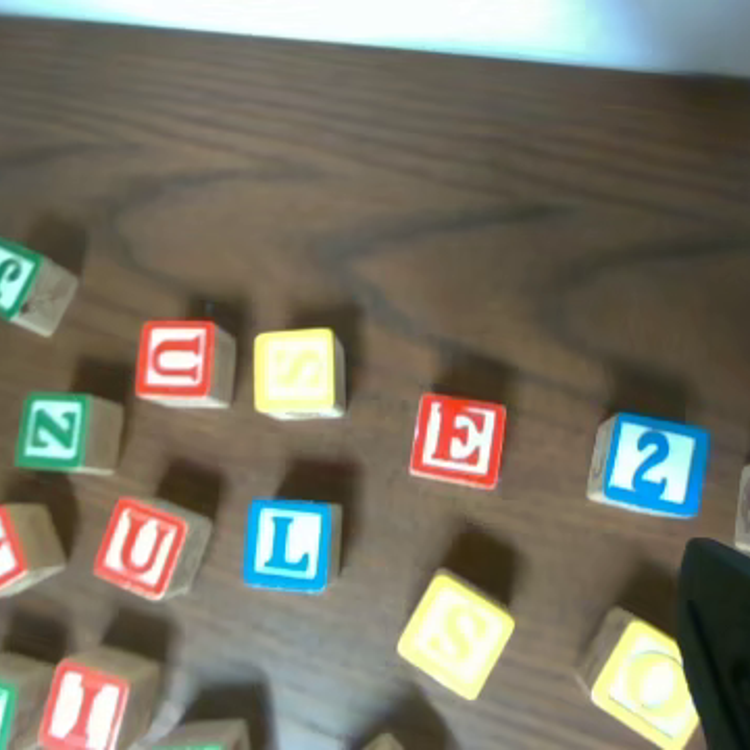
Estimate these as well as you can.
Q1. If the gripper's fingertips can go 9 cm, is the blue-faced block near (648, 451) too far away to reach in a straight line? (yes/no)
A1. yes

Q2. So if the green-faced block near (71, 426) were to go to where the blue-faced block near (648, 451) is, what's that move in the camera's left/right, up/down and forward/back? I need it in centimetres.
A2. 20.7 cm right, 0.5 cm down, 4.4 cm back

Q3. Consider the green-faced block near (71, 426). Is the yellow-lettered cube near (298, 355) to its right or its left in the image?
A3. right

